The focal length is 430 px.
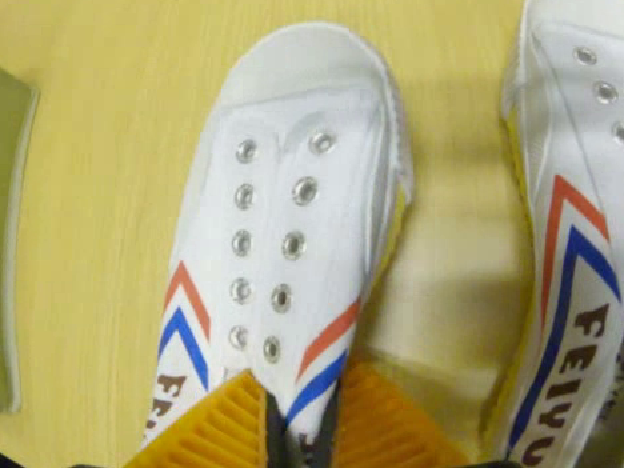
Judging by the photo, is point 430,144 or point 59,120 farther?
point 59,120

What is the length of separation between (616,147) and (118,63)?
284mm

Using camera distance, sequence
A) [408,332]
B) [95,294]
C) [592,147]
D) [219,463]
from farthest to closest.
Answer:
[95,294]
[408,332]
[592,147]
[219,463]

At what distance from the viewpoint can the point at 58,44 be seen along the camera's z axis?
278 millimetres

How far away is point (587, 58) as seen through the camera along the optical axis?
4.80 inches

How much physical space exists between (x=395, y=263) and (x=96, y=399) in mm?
173

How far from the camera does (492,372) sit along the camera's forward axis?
145 millimetres

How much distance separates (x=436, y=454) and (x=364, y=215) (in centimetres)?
7.8

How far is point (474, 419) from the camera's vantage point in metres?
0.143

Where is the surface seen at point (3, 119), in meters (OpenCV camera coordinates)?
(-0.210, -0.083, 0.226)

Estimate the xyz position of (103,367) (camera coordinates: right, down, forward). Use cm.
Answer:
(-10.7, 8.3, 19.5)

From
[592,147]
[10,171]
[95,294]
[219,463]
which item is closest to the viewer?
[219,463]

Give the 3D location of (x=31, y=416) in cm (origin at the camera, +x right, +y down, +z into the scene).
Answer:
(-17.3, 13.9, 20.3)

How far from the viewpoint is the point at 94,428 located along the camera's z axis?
0.189 m

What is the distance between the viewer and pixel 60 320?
210mm

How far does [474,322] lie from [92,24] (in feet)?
1.139

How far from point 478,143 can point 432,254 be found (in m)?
0.056

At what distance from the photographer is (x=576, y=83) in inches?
4.77

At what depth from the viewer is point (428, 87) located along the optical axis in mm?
178

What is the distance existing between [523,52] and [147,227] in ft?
0.634

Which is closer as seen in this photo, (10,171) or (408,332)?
(408,332)

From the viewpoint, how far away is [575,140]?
0.387 feet

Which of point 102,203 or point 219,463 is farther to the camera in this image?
point 102,203
